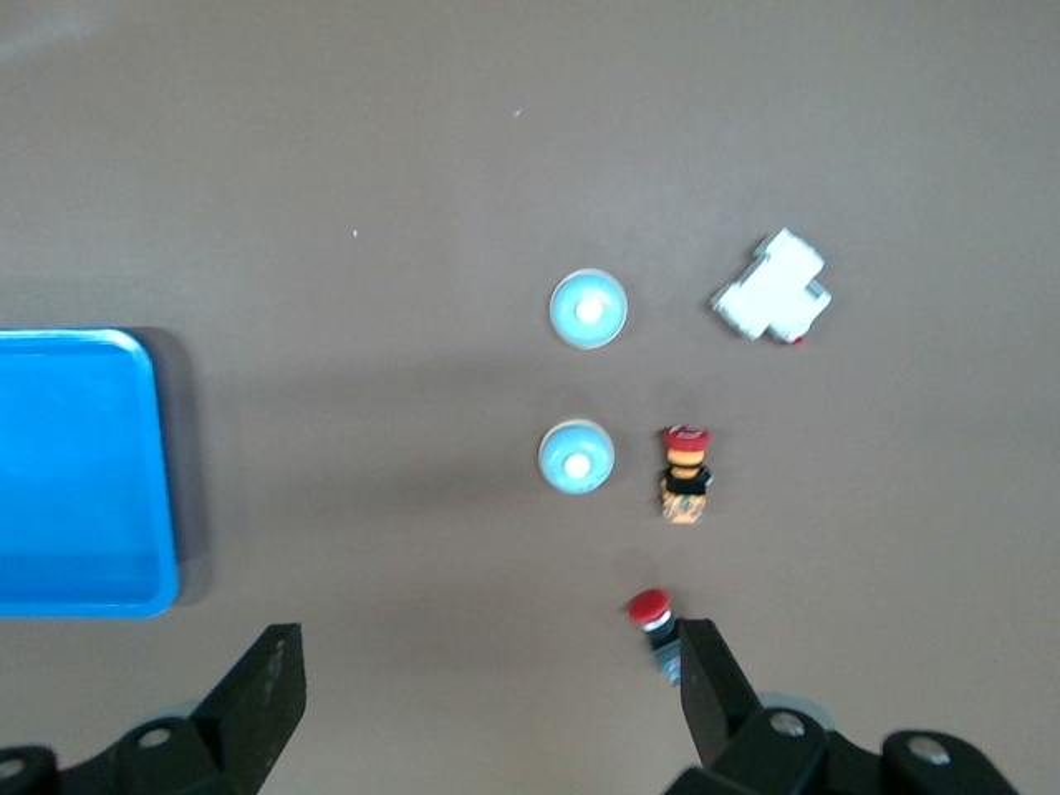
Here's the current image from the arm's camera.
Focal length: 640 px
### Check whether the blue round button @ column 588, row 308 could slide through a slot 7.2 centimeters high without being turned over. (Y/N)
Y

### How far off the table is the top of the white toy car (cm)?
3.7 centimeters

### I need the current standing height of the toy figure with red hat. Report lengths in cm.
3.0 centimeters

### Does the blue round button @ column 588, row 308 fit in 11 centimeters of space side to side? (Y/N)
Y

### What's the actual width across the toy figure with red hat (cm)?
3.9 centimeters

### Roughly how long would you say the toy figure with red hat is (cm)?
8.2 centimeters

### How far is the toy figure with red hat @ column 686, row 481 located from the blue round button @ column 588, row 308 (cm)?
16.4 centimeters

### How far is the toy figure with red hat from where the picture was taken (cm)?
53.2 centimeters

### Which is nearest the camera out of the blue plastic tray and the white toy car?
the white toy car

